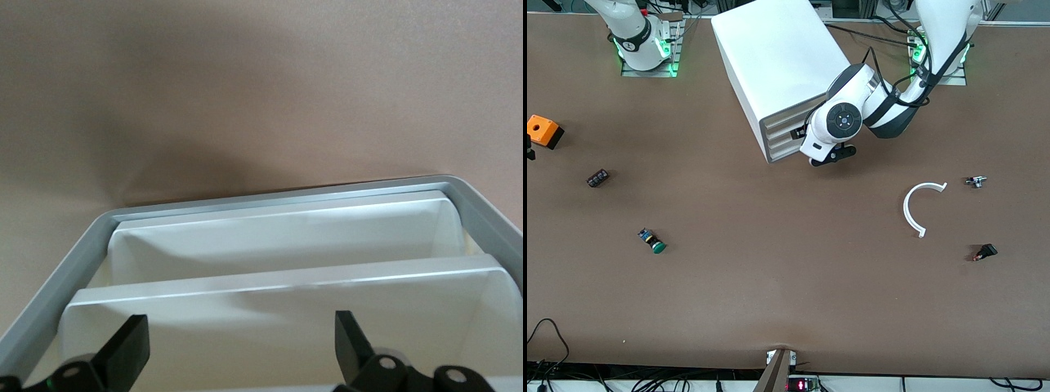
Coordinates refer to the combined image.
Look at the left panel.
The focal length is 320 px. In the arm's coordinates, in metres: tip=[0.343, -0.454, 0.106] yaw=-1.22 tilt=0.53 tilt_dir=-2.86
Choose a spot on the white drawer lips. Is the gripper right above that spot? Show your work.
White drawer lips: at (285, 286)
Spot straight below the gripper: (245, 298)
Gap right in the image ~ 0.022 m
Gap up in the image ~ 0.008 m
Image right, in the arm's axes = (cos(yaw), sin(yaw)) = (cos(-1.22), sin(-1.22)) = (0.344, -0.939)
Image up, in the arm's axes = (-sin(yaw), cos(yaw)) = (0.939, 0.344)
Move = gap right * image right + gap up * image up = 0.022 * (0.344, -0.939) + 0.008 * (0.939, 0.344) = (0.015, -0.018) m
New position = tip + move = (0.343, -0.454) + (0.015, -0.018) = (0.358, -0.472) m
Length of the move = sqrt(0.015**2 + (-0.018)**2) = 0.023 m
Lined up (within 0.02 m)? 0.023 >= 0.02, so no
